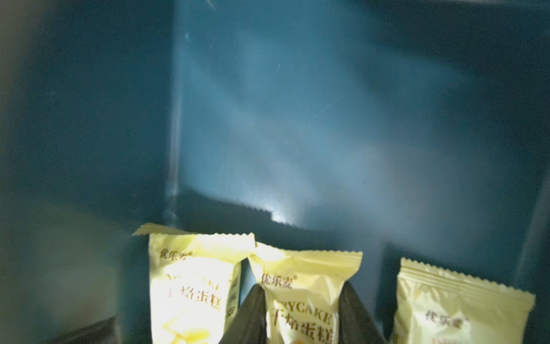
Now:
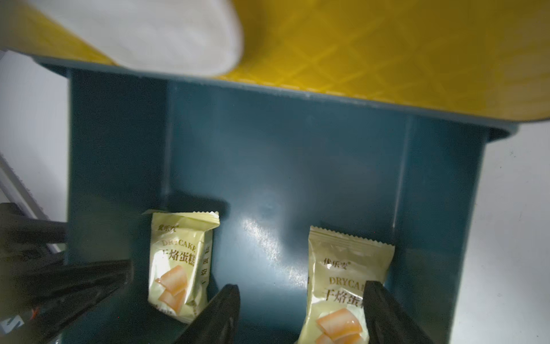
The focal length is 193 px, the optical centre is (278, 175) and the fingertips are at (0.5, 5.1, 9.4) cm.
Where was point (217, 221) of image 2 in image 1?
[253, 247]
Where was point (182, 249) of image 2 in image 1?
[199, 287]
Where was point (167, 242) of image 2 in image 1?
[176, 277]
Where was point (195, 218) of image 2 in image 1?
[217, 243]
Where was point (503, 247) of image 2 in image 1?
out of view
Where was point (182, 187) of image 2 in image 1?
[197, 184]
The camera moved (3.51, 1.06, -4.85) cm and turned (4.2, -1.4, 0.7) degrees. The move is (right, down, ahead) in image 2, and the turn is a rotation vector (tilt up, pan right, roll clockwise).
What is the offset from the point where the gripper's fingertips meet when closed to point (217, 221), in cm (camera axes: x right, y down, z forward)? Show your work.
Match in image 1: (253, 247)
Lens distortion: small
With the camera's turn undone = (253, 247) rotated by (-4.2, 1.4, -0.7) degrees = (258, 264)
Disparity in y = 264 - 221 = 43 px
Pixels from centre = 264 - 175 = 89 px
Depth = (focal length * move down - pixels from centre * move ahead) / disparity = (193 * 1.06 - 89 * (-4.85)) / 43 = (204.58 - (-431.65)) / 43 = 636.23 / 43 = 14.8 cm
Right of the camera: about -4.6 cm
Down from the camera: about 3.3 cm
Offset = (right, down, depth) - fingertips = (-4.6, 3.3, 14.8) - (0.5, 5.1, 9.4) = (-5.1, -1.8, 5.4) cm
Between the fingers? no
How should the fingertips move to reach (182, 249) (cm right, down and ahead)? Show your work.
Match in image 1: (199, 287)
Lens distortion: small
With the camera's turn undone = (199, 287) rotated by (-4.2, 1.4, -0.7) degrees = (202, 307)
Disparity in y = 307 - 249 = 58 px
Pixels from centre = 307 - 175 = 132 px
Depth = (focal length * move down - pixels from centre * move ahead) / disparity = (193 * 1.06 - 132 * (-4.85)) / 58 = (204.58 - (-640.2)) / 58 = 844.78 / 58 = 14.6 cm
Right of the camera: about -7.3 cm
Down from the camera: about 5.3 cm
Offset = (right, down, depth) - fingertips = (-7.3, 5.3, 14.6) - (0.5, 5.1, 9.4) = (-7.8, 0.2, 5.2) cm
Between the fingers? no
